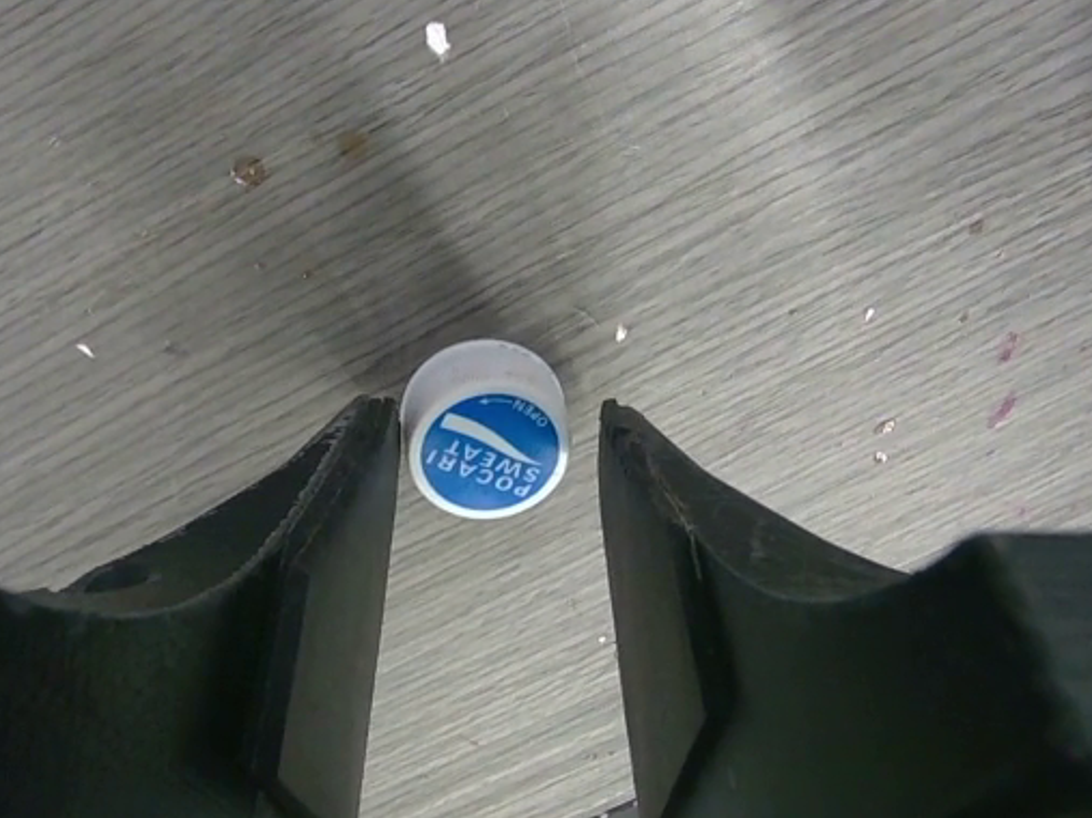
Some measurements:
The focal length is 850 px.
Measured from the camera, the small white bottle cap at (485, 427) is 14 centimetres away.
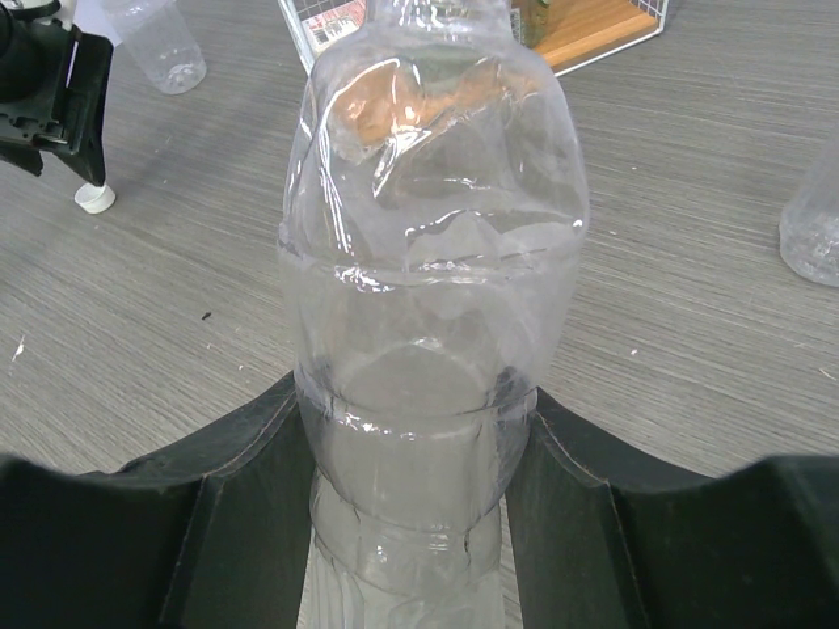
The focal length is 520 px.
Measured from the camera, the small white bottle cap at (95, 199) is 46 centimetres away.
